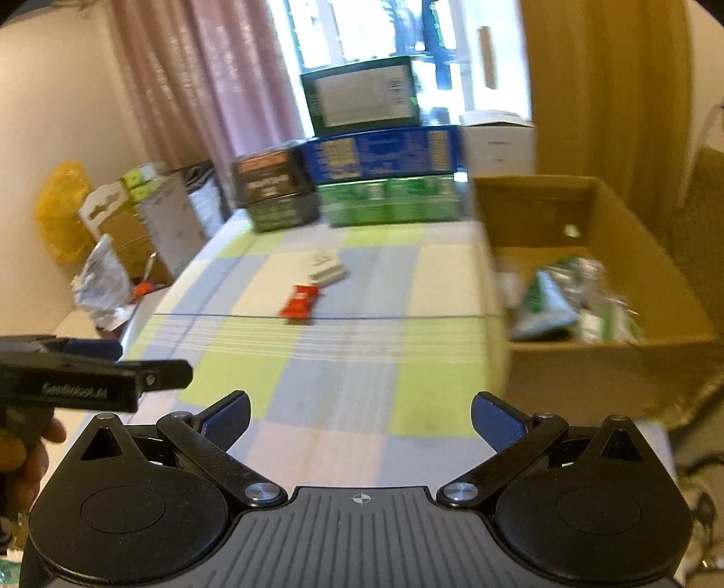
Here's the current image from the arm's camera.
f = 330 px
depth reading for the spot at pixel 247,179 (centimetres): 62.1
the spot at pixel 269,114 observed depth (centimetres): 139.5
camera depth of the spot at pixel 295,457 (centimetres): 33.0
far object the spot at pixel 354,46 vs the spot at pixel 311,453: spot at pixel 354,46
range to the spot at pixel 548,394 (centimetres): 24.5
